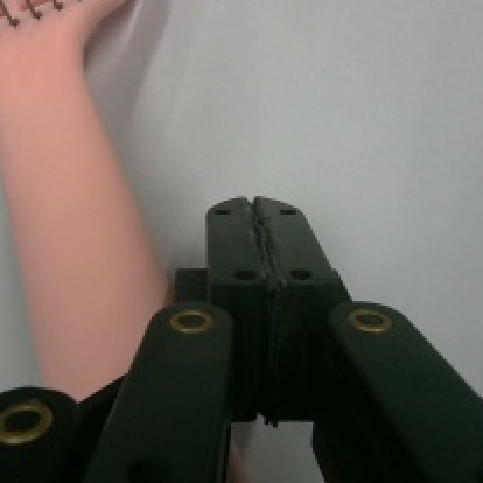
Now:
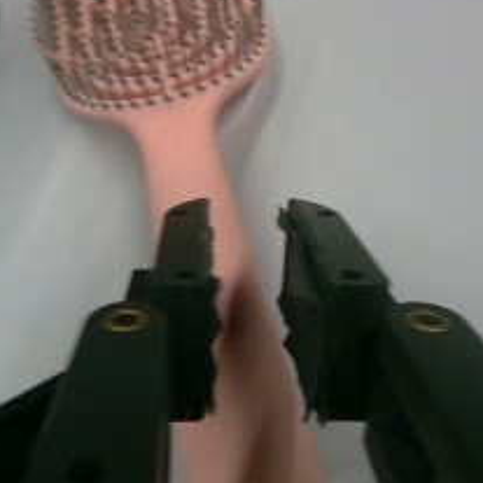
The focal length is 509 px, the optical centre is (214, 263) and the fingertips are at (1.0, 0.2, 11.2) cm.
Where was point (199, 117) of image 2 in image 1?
[60, 47]
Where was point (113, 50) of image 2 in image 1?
out of view
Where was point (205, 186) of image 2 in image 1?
[75, 142]
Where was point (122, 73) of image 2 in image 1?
out of view
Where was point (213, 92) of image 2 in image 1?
[77, 10]
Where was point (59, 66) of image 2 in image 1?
out of view
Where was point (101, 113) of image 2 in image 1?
out of view
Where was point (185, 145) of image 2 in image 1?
[44, 88]
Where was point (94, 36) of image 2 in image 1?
out of view
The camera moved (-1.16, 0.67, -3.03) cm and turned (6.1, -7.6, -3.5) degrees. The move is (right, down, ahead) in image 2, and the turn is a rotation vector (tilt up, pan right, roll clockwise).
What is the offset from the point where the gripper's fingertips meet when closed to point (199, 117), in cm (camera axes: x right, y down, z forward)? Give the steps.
In image 1: (60, 47)
Lens distortion: small
With the camera's turn undone = (60, 47) rotated by (-6.1, 7.6, 3.5) degrees = (146, 107)
Parallax in x = 146 - 199 = -53 px
Pixels from centre = 146 - 214 = -68 px
Depth = (focal length * move right - pixels from centre * move ahead) / parallax = (509 * (-1.16) - (-68) * (-3.03)) / (-53) = (-590.44 - 206.04) / (-53) = -796.48 / (-53) = 15.0 cm
Right of the camera = (x - centre x) * depth / focal length = (199 - 214) * 15.0 / 509 = -0.4 cm
Down from the camera = (y - centre y) * depth / focal length = (117 - 263) * 15.0 / 509 = -4.3 cm
From the fingertips = (right, down, depth) - fingertips = (-0.4, -4.3, 15.0) - (1.0, 0.2, 11.2) = (-1.4, -4.5, 3.8) cm
If I closed now, would that point be between the fingertips? no
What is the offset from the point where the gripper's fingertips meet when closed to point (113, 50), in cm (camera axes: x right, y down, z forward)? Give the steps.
In image 1: out of view, so can't triangulate
Estimated depth ≈ 15.2 cm
Right of the camera = (x - centre x) * depth / focal length = (113 - 214) * 15.2 / 509 = -3.0 cm
Down from the camera = (y - centre y) * depth / focal length = (50 - 263) * 15.2 / 509 = -6.4 cm
From the fingertips = (right, down, depth) - fingertips = (-3.0, -6.4, 15.2) - (1.0, 0.2, 11.2) = (-4.0, -6.6, 4.0) cm
If I closed now, would that point be between the fingertips? no
